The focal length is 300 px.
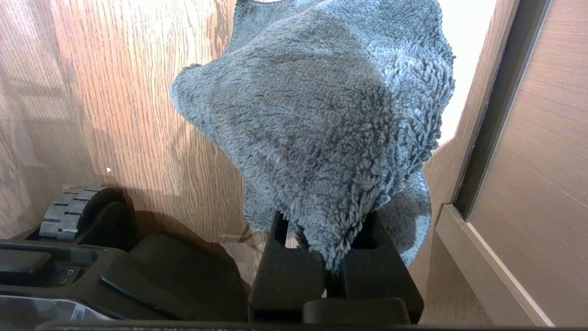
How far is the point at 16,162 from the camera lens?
0.50 m

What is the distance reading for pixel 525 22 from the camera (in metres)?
0.36

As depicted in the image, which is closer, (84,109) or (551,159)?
(551,159)

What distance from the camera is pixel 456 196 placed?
50.0cm

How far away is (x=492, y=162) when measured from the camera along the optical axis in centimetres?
40.9

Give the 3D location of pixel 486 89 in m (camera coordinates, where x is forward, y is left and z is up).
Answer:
(0.435, -0.292, 0.107)

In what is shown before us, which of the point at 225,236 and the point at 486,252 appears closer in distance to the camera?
the point at 486,252

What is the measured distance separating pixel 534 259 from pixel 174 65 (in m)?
0.52

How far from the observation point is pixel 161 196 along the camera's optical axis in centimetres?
52.4

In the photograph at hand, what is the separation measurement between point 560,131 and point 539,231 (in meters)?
0.11

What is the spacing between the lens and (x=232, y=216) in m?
0.54

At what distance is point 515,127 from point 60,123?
26.12 inches

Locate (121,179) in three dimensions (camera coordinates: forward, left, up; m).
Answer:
(0.511, 0.296, -0.031)

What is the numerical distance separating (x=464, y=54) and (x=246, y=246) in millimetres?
485

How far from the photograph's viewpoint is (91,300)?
300mm

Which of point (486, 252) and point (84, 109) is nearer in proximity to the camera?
point (486, 252)

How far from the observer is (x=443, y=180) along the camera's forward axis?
0.50 meters

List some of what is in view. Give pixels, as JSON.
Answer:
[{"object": "cloth", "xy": [330, 119]}]
